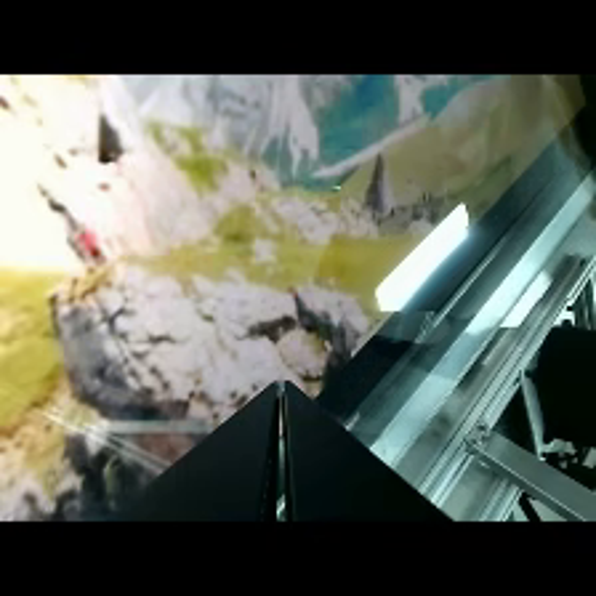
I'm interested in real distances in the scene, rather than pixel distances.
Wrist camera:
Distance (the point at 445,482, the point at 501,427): 0.142 metres
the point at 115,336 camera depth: 0.361 metres
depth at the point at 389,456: 0.562 metres
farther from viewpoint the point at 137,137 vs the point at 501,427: the point at 501,427
